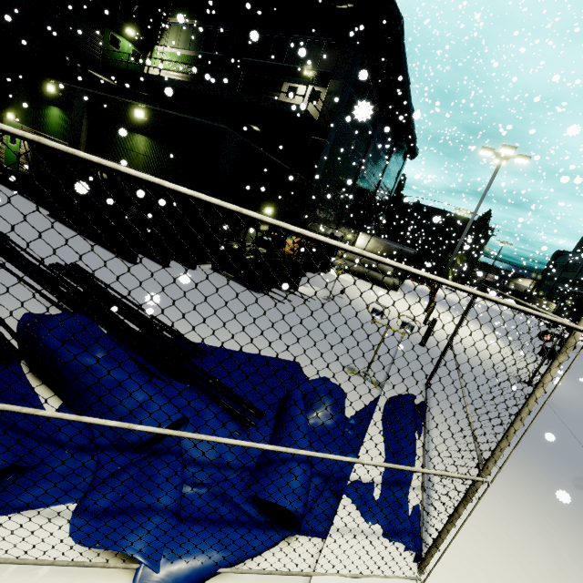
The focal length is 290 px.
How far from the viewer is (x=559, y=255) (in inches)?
2763

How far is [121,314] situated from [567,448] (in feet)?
35.7

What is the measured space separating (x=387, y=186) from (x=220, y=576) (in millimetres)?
37703

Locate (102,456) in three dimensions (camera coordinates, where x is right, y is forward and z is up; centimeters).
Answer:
(-204, 315, -178)

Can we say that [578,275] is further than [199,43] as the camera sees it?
Yes

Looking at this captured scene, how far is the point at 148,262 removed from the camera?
9914 millimetres

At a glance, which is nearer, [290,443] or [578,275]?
[290,443]

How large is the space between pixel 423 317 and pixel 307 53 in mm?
16709

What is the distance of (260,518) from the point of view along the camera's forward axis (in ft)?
10.2

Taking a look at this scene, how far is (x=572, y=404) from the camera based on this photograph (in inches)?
464

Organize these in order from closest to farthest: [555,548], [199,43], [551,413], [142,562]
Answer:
[142,562]
[555,548]
[551,413]
[199,43]

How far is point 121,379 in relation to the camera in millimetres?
3729

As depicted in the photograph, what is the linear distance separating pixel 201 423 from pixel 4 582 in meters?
2.08

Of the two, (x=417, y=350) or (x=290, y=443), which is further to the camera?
(x=417, y=350)

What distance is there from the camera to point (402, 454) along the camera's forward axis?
4637 mm

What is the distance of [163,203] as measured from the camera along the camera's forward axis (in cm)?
499

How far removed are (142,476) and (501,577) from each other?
4.26 meters

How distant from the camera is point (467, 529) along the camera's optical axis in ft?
12.7

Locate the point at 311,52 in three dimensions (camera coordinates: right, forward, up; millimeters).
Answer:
(1182, 16812, 13792)

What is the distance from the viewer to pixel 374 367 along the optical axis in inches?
322

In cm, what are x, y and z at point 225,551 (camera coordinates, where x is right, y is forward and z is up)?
(-60, 263, -235)

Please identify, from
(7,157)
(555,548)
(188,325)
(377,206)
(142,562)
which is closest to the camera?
(142,562)

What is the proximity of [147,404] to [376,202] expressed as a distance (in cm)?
3432
